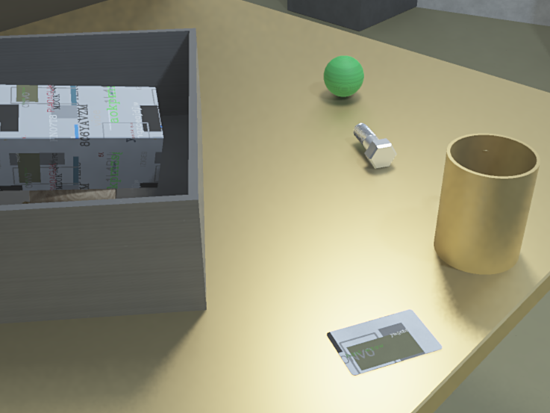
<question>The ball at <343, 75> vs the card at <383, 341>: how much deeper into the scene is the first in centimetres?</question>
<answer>Approximately 37.0 cm.</answer>
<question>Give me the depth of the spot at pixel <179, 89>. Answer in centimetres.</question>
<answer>Approximately 97.0 cm.</answer>
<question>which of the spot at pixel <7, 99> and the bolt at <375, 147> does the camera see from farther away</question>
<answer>The bolt at <375, 147>.</answer>
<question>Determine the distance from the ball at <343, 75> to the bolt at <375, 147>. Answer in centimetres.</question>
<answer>Approximately 18.1 cm.</answer>
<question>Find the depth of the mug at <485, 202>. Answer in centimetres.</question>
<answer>Approximately 66.6 cm.</answer>
